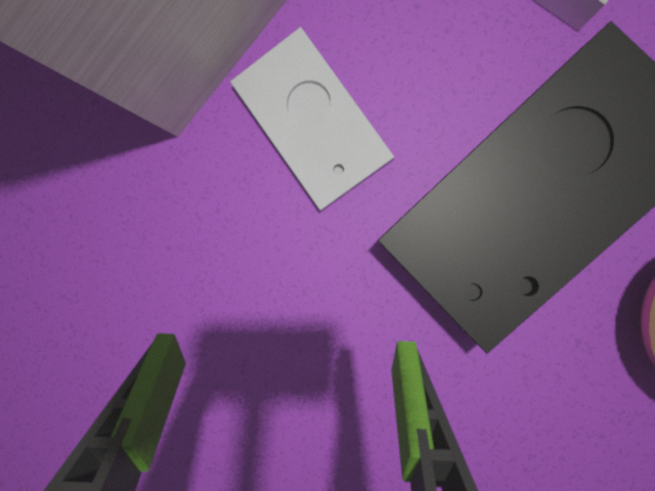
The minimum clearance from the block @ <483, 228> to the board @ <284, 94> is 1.3 inches.
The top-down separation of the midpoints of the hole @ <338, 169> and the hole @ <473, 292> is 4.6 inches.
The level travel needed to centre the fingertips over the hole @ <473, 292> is 3.6 inches.
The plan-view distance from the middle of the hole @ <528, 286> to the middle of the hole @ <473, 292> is 1.3 inches.
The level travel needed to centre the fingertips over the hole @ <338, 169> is 3.5 inches.
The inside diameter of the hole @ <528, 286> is 0.5 inches.
